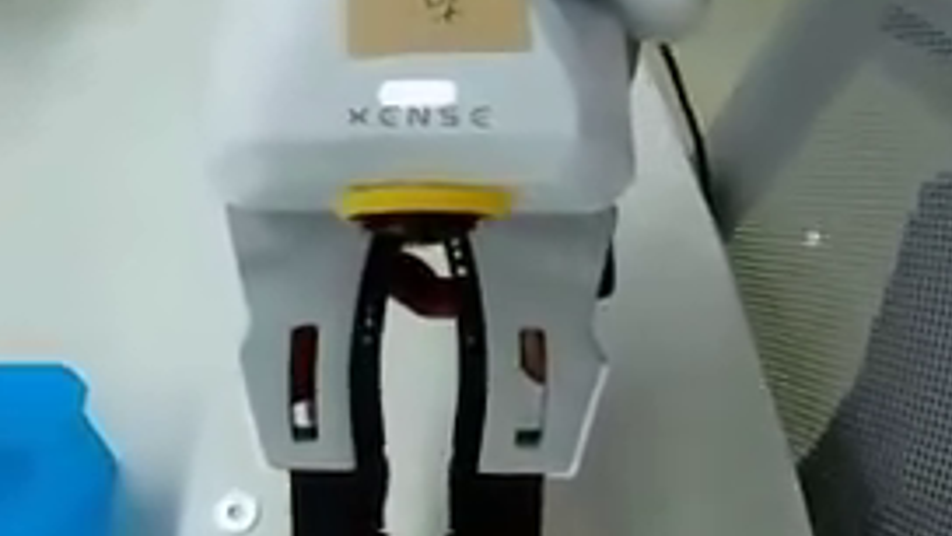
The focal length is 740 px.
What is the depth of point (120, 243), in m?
0.35
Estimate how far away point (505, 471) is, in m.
0.16
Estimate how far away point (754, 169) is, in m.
0.34
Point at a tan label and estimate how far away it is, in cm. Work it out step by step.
Location: (463, 5)
Endpoints: (349, 10), (528, 2)
Size in the image = sqrt((528 - 349)**2 + (10 - 2)**2) = 179 px
Real size ~ 2.4 cm
Distance from the camera = focal length * real size / size in the image = 740 * 2.4 / 179 = 9.9 cm
